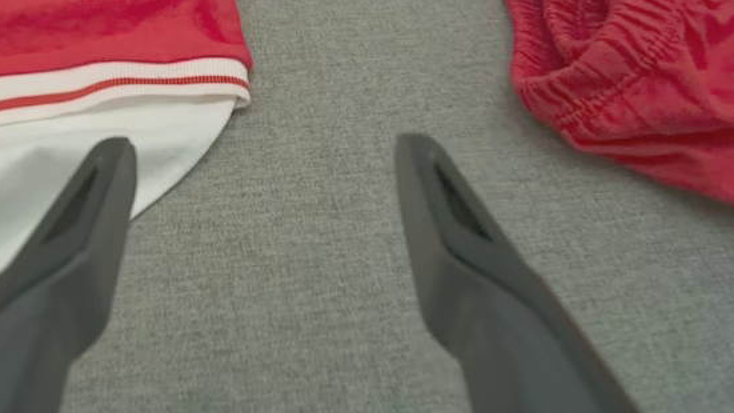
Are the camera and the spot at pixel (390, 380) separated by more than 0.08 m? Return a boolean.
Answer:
True
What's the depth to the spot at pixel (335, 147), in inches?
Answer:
8.0
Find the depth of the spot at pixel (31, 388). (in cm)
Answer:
6.8
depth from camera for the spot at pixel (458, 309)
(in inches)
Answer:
3.5
